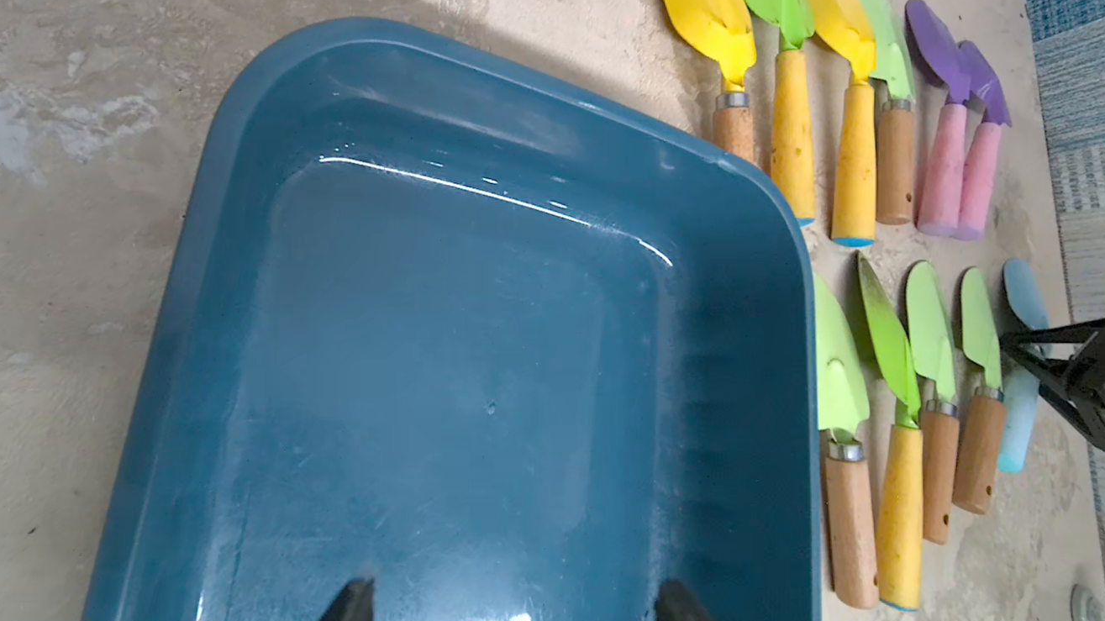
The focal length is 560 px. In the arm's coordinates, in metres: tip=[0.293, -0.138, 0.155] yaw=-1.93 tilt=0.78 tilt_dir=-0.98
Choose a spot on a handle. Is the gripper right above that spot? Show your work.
Handle: at (904, 469)
Going straight down, the gripper lands at: (349, 435)
Error right in the picture ~ 0.342 m
Error up in the picture ~ -0.048 m
Picture right, in the arm's axes = (cos(yaw), sin(yaw)) = (cos(-1.93), sin(-1.93)) = (-0.352, -0.936)
Picture up, in the arm's axes = (-sin(yaw), cos(yaw)) = (0.936, -0.352)
Move = error right * picture right + error up * picture up = 0.342 * (-0.352, -0.936) + (-0.048) * (0.936, -0.352) = (-0.165, -0.303) m
New position = tip + move = (0.293, -0.138) + (-0.165, -0.303) = (0.128, -0.441) m
Length of the move = sqrt((-0.165)**2 + (-0.303)**2) = 0.345 m
Lined up (within 0.02 m)? 0.345 >= 0.02, so no
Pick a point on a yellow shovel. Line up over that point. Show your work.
Yellow shovel: at (708, 13)
Going straight down, the gripper lands at: (349, 435)
Error right in the picture ~ 0.178 m
Error up in the picture ~ 0.194 m
Picture right, in the arm's axes = (cos(yaw), sin(yaw)) = (cos(-1.93), sin(-1.93)) = (-0.352, -0.936)
Picture up, in the arm's axes = (-sin(yaw), cos(yaw)) = (0.936, -0.352)
Move = error right * picture right + error up * picture up = 0.178 * (-0.352, -0.936) + 0.194 * (0.936, -0.352) = (0.119, -0.235) m
New position = tip + move = (0.293, -0.138) + (0.119, -0.235) = (0.412, -0.373) m
Length of the move = sqrt(0.119**2 + (-0.235)**2) = 0.263 m
Lined up before the move (within 0.02 m)? 0.263 >= 0.02, so no
